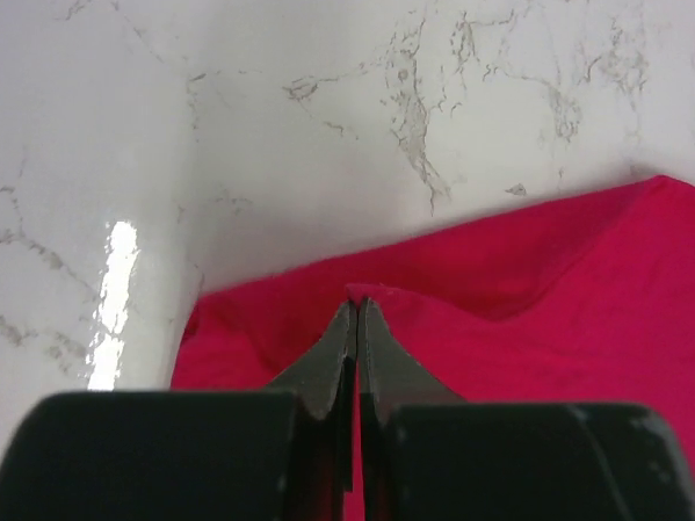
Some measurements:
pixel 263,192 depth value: 17.5 centimetres
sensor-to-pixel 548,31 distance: 20.2 centimetres
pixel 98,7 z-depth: 14.6 centimetres
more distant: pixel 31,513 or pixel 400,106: Pixel 400,106
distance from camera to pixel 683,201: 24.4 centimetres
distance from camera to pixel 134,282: 16.6 centimetres
